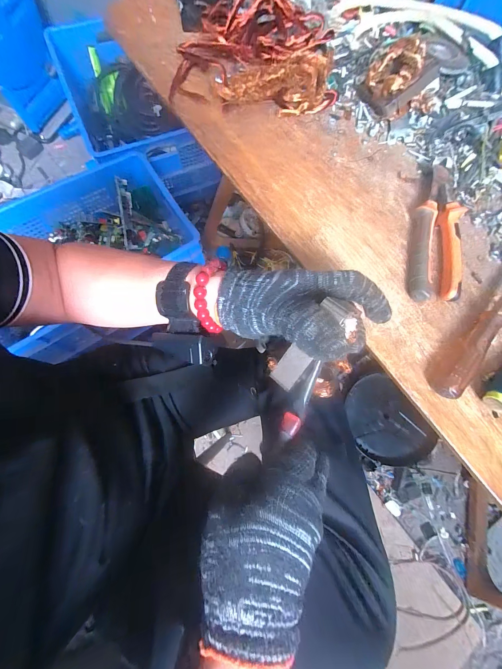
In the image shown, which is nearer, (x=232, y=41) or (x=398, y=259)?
(x=398, y=259)

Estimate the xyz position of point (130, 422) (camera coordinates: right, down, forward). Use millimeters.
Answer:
(-151, 110, 328)

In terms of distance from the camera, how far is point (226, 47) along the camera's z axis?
37.7cm

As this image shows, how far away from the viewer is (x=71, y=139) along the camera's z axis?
116.2 cm

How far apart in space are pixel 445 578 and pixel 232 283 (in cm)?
125.9

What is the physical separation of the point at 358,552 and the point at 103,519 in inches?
10.30

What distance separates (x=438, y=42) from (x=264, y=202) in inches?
14.67

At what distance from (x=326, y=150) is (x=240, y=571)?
1.572 feet

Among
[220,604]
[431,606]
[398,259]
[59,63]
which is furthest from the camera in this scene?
[59,63]

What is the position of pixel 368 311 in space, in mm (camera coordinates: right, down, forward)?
(108, -21, 243)

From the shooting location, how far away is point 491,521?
3.044 ft

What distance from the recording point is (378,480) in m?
0.949

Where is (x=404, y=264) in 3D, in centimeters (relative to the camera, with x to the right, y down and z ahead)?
(19.7, -9.0, 33.8)

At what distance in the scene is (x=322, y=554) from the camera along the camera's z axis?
28.3cm

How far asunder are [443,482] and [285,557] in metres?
1.125

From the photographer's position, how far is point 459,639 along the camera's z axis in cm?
85.8

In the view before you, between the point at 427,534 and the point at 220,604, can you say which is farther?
the point at 427,534

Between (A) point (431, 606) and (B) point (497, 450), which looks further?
(A) point (431, 606)

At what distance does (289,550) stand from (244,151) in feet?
1.479

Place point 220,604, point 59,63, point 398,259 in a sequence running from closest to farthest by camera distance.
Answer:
point 220,604
point 398,259
point 59,63

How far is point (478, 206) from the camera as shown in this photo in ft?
1.184

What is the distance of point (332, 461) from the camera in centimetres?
34.4

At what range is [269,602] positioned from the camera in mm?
156
